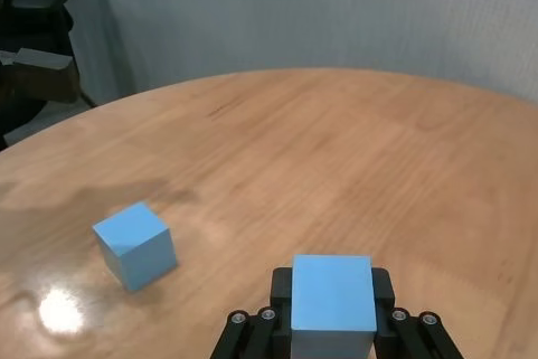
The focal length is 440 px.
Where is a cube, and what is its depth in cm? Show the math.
Location: (135, 239)
Opposite edges: (119, 211), (154, 279)
Size in the image = sqrt((154 - 119)^2 + (279 - 211)^2) = 76 px
True size ≈ 4.2 cm
Depth = focal length * true size / size in the image = 440 * 4.2 / 76 = 24.3 cm
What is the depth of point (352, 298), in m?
0.146
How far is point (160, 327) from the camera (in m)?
0.225
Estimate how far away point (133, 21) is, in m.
1.145
